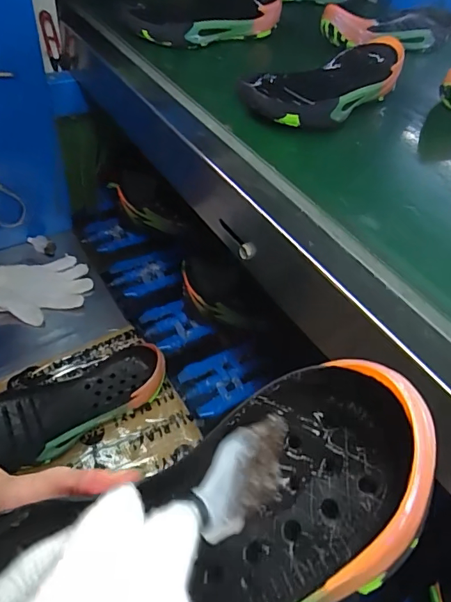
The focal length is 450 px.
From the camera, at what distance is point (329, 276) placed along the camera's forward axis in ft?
1.183

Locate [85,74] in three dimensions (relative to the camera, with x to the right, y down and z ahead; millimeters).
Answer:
(-228, -368, 709)

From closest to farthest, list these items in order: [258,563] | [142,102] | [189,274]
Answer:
[258,563]
[142,102]
[189,274]

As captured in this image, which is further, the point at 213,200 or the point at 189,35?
the point at 189,35

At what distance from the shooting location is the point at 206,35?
64.6 cm

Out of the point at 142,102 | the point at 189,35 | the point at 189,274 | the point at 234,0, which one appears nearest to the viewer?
the point at 142,102

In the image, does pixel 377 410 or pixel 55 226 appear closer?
pixel 377 410

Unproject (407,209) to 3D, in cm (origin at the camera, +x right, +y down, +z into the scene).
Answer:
(17.8, -9.0, 43.5)

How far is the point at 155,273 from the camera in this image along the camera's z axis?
909mm

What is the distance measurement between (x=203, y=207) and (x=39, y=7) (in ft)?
1.478

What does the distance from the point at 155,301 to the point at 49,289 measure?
0.610 feet

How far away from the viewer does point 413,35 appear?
71.1 centimetres

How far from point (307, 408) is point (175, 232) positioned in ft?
2.406

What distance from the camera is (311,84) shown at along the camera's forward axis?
561 mm

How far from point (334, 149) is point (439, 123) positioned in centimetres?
21.9

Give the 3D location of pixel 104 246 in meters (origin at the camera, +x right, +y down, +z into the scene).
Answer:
(-0.254, -0.117, 0.948)

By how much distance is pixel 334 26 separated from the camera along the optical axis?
2.211 feet

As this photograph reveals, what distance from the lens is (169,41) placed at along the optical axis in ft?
2.076

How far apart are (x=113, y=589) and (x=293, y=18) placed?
0.963m

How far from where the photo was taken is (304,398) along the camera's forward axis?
8.86 inches

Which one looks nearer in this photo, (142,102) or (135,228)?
(142,102)

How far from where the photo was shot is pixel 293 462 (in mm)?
223

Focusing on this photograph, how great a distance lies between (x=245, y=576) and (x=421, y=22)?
2.929 ft
